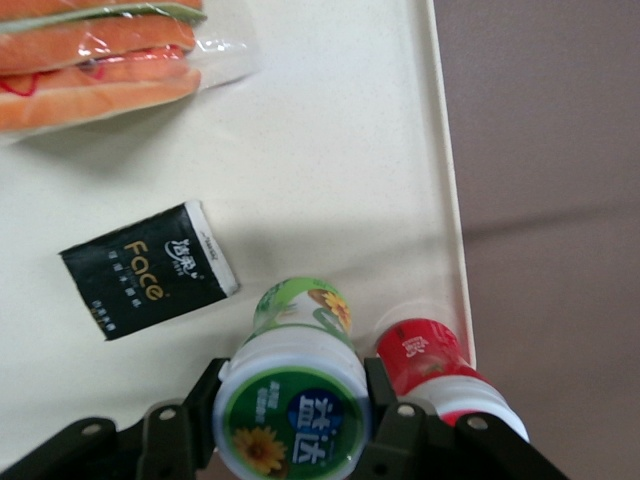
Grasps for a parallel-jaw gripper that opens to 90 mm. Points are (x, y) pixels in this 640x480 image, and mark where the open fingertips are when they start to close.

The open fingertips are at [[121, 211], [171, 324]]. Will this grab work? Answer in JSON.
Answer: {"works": true}

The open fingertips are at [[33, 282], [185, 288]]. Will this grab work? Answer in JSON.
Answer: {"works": false, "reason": "finger_hits_object"}

